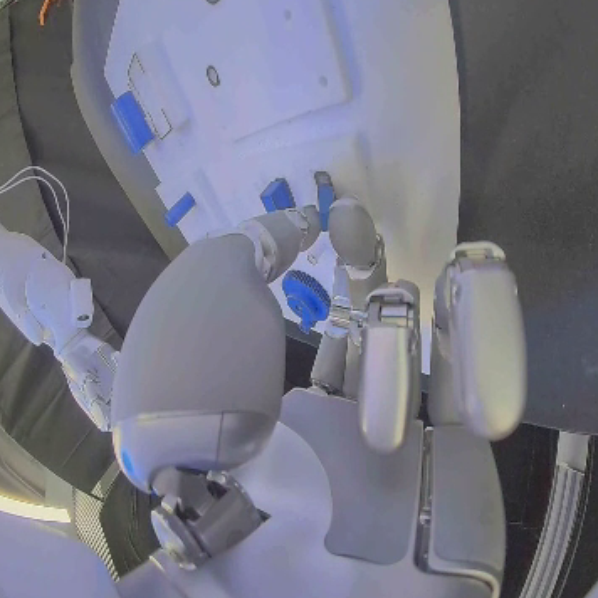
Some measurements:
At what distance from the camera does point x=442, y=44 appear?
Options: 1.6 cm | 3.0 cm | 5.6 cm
5.6 cm

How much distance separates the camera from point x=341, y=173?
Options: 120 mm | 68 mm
120 mm

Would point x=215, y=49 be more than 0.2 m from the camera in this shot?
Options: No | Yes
No

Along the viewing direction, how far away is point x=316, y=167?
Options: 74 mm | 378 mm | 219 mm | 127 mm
127 mm

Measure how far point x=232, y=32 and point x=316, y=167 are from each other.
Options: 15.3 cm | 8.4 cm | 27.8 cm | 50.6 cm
8.4 cm

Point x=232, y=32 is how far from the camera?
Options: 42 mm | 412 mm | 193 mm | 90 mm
90 mm

